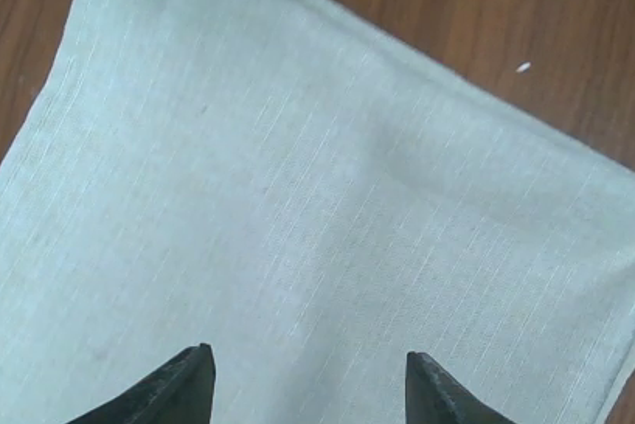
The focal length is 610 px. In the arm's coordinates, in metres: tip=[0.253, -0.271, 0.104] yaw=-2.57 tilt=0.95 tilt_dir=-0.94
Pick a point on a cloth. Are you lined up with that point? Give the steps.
Cloth: at (239, 173)
Going straight down, the gripper lands at: (332, 352)
Error right in the image ≈ -0.037 m
Error up in the image ≈ 0.069 m
Image right, in the arm's axes = (cos(yaw), sin(yaw)) = (cos(-2.57), sin(-2.57)) = (-0.841, -0.541)
Image up, in the arm's axes = (-sin(yaw), cos(yaw)) = (0.541, -0.841)
Move = error right · image right + error up · image up = -0.037 · (-0.841, -0.541) + 0.069 · (0.541, -0.841) = (0.068, -0.038) m
Goal = tip + move = (0.253, -0.271) + (0.068, -0.038) = (0.321, -0.309) m
Distance to move = √(0.068² + (-0.038)²) = 0.078 m
Lined up (within 0.02 m)? 0.078 ≥ 0.02, so no
